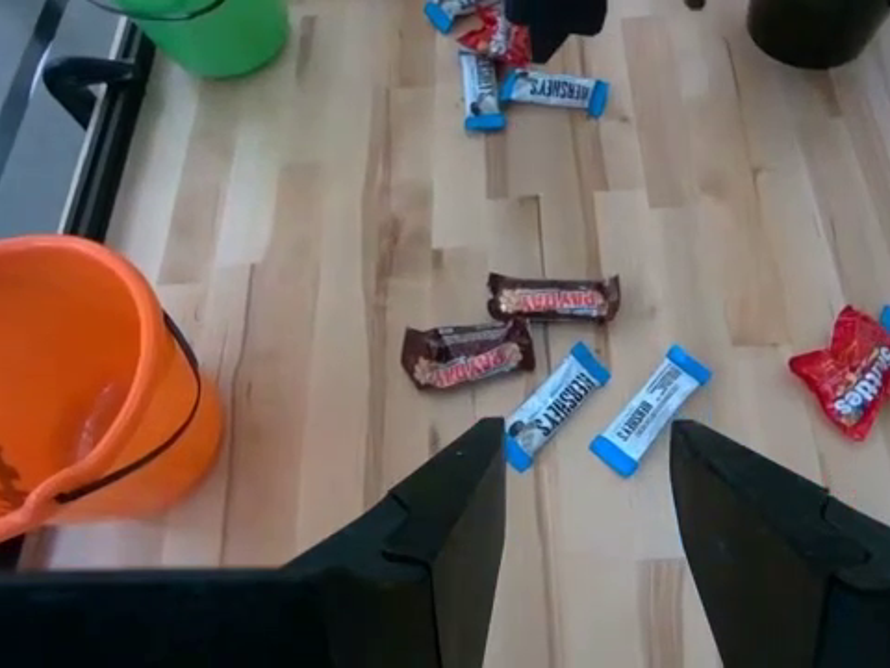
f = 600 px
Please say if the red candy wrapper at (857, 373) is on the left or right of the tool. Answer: Right
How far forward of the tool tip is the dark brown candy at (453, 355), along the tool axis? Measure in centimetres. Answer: 29.4 centimetres
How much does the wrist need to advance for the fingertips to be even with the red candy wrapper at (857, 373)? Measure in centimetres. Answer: 27.2 centimetres
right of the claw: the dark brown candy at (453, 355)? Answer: No
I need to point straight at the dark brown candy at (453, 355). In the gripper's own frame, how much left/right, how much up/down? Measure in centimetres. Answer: 6.9 centimetres to the left, 9.8 centimetres down
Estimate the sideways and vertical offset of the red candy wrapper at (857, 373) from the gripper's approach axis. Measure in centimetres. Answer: 20.4 centimetres to the right, 10.2 centimetres down
